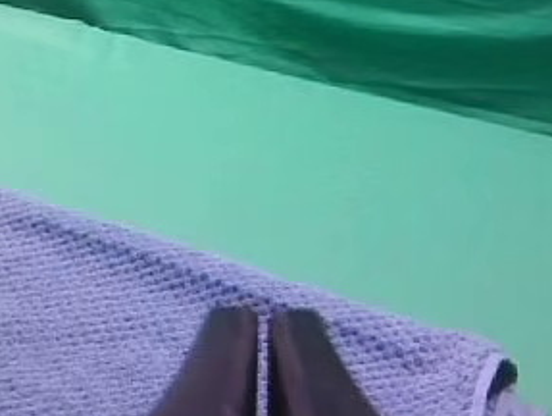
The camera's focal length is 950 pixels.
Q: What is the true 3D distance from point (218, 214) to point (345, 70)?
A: 27.1 cm
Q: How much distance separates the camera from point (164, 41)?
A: 100.8 cm
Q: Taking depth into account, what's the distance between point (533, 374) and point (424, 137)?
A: 27.8 cm
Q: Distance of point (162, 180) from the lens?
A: 77.3 cm
